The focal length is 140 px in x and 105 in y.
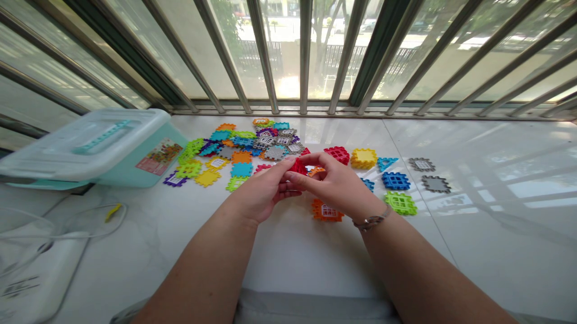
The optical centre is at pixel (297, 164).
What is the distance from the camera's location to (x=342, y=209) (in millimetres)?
185

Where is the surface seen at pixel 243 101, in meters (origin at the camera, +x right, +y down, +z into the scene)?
(-0.179, -0.276, 0.460)

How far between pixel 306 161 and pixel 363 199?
121 millimetres

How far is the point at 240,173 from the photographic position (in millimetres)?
347

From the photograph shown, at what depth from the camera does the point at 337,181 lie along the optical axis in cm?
19.7

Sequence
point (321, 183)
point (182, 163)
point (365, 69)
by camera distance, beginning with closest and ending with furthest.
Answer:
point (321, 183), point (182, 163), point (365, 69)

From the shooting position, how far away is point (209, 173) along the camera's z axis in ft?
1.162

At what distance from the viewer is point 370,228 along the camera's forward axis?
17.2 cm

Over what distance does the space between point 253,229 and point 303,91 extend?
1.541ft

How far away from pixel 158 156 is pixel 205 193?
164 millimetres

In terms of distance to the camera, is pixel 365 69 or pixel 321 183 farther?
pixel 365 69

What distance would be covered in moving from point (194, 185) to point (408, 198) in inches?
19.18

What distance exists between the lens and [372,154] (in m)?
0.346

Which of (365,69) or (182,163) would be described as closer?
(182,163)

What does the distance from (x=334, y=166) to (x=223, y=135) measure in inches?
14.09

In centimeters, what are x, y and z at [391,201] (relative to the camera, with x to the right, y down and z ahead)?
(19.6, 10.2, 29.2)

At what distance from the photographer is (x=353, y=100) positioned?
19.88 inches

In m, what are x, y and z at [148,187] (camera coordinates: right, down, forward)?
(-0.354, 0.072, 0.331)

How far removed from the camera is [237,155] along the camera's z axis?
1.234 feet

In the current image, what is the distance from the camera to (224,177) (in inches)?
13.70

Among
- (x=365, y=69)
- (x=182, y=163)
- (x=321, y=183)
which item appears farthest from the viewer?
(x=365, y=69)

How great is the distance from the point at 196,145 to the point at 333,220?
43.3 cm
